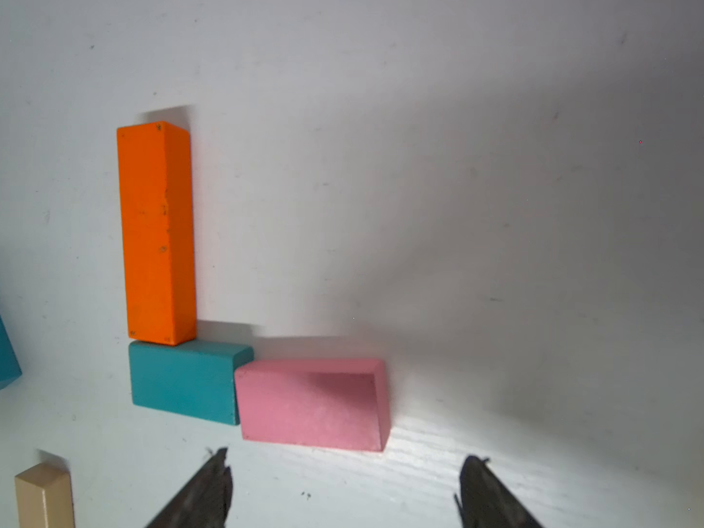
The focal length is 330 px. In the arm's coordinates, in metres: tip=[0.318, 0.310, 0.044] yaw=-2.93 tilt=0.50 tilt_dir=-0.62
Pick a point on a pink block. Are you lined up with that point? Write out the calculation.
Pink block: pixel (307, 402)
Where the gripper would land: (371, 437)
Gap right in the image ≈ -0.025 m
Gap up in the image ≈ 0.008 m
Image right, in the arm's axes = (cos(yaw), sin(yaw)) = (cos(-2.93), sin(-2.93)) = (-0.978, -0.210)
Image up, in the arm's axes = (-sin(yaw), cos(yaw)) = (0.210, -0.978)
Move = gap right × image right + gap up × image up = -0.025 × (-0.978, -0.210) + 0.008 × (0.210, -0.978) = (0.026, -0.003) m
New position = tip + move = (0.318, 0.310) + (0.026, -0.003) = (0.344, 0.307) m
Length of the move = √(0.026² + (-0.003)²) = 0.026 m
Lined up (within 0.02 m)? 0.026 ≥ 0.02, so no
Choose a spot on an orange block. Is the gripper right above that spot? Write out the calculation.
Orange block: pixel (156, 178)
Where the gripper would land: (371, 437)
Gap right in the image ≈ -0.092 m
Gap up in the image ≈ 0.088 m
Image right, in the arm's axes = (cos(yaw), sin(yaw)) = (cos(-2.93), sin(-2.93)) = (-0.978, -0.210)
Image up, in the arm's axes = (-sin(yaw), cos(yaw)) = (0.210, -0.978)
Move = gap right × image right + gap up × image up = -0.092 × (-0.978, -0.210) + 0.088 × (0.210, -0.978) = (0.108, -0.067) m
New position = tip + move = (0.318, 0.310) + (0.108, -0.067) = (0.426, 0.243) m
Length of the move = √(0.108² + (-0.067)²) = 0.127 m
Lined up (within 0.02 m)? 0.127 ≥ 0.02, so no
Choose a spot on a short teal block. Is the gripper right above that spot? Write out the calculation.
Short teal block: pixel (185, 376)
Where the gripper would land: (371, 437)
Gap right in the image ≈ -0.081 m
Gap up in the image ≈ 0.011 m
Image right, in the arm's axes = (cos(yaw), sin(yaw)) = (cos(-2.93), sin(-2.93)) = (-0.978, -0.210)
Image up, in the arm's axes = (-sin(yaw), cos(yaw)) = (0.210, -0.978)
Move = gap right × image right + gap up × image up = -0.081 × (-0.978, -0.210) + 0.011 × (0.210, -0.978) = (0.082, 0.006) m
New position = tip + move = (0.318, 0.310) + (0.082, 0.006) = (0.400, 0.316) m
Length of the move = √(0.082² + 0.006²) = 0.082 m
Lined up (within 0.02 m)? 0.082 ≥ 0.02, so no
